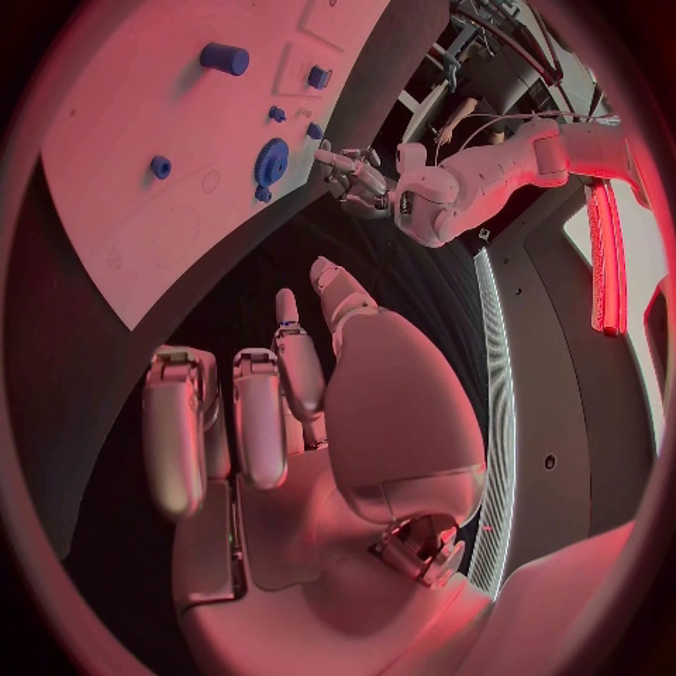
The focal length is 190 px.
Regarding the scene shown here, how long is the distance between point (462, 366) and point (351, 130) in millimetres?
1251

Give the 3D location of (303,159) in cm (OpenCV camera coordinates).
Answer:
(-5.4, -26.7, 29.7)

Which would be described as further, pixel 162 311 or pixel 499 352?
pixel 499 352

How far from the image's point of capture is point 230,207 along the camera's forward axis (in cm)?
21.6

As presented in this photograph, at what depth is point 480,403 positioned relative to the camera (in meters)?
1.127

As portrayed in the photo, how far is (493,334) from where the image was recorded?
4.739 feet

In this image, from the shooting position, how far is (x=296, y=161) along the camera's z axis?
0.282 metres

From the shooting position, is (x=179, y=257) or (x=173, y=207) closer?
(x=173, y=207)

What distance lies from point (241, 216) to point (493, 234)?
124.50 inches

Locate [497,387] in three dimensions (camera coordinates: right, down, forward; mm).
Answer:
(1357, 334, 1189)

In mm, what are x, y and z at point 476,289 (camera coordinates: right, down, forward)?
(1639, -434, 1769)

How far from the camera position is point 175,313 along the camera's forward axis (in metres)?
0.236

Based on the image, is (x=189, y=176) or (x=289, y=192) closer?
(x=189, y=176)

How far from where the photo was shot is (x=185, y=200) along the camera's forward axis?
14.1cm

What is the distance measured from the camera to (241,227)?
283 millimetres

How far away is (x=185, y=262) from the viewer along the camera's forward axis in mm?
193

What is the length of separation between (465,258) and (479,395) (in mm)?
1436

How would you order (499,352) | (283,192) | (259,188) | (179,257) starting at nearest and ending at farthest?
(179,257)
(259,188)
(283,192)
(499,352)

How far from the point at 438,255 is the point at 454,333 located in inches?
23.81

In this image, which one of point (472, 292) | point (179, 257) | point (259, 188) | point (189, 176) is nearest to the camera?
point (189, 176)

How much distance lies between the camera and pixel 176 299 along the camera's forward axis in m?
0.225

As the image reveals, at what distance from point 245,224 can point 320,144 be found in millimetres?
196

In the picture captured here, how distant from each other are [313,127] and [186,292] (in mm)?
292
